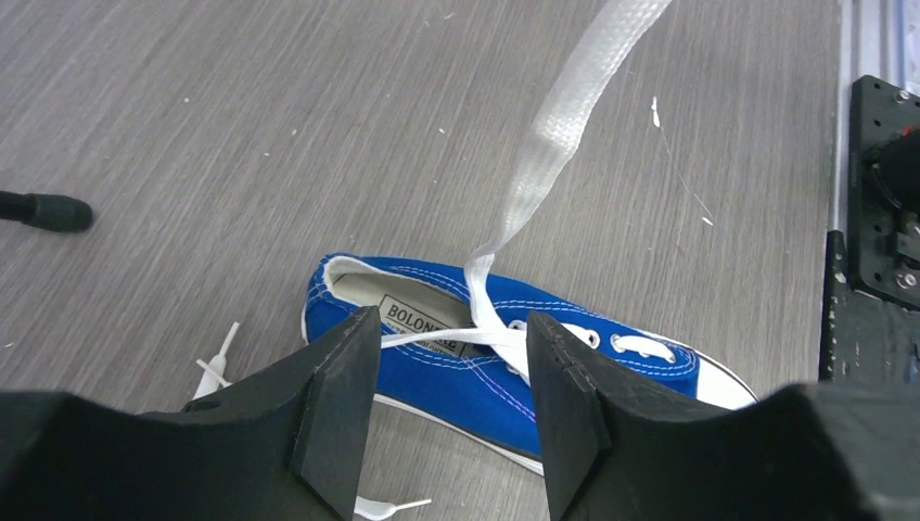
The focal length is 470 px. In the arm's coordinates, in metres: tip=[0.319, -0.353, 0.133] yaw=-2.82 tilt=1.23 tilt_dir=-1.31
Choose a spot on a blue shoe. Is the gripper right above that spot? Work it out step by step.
Blue shoe: pixel (445, 379)
Going straight down, the gripper lands at: (430, 350)
Error right in the picture ≈ 0.008 m
Error up in the picture ≈ -0.011 m
Picture right, in the arm's axes = (cos(yaw), sin(yaw)) = (cos(-2.82), sin(-2.82)) = (-0.949, -0.316)
Picture up, in the arm's axes = (-sin(yaw), cos(yaw)) = (0.316, -0.949)
Move = error right * picture right + error up * picture up = 0.008 * (-0.949, -0.316) + (-0.011) * (0.316, -0.949) = (-0.011, 0.008) m
Goal = tip + move = (0.319, -0.353) + (-0.011, 0.008) = (0.308, -0.345) m
Length of the move = sqrt((-0.011)^2 + 0.008^2) = 0.014 m
Lined up (within 0.02 m)? 0.014 < 0.02, so yes
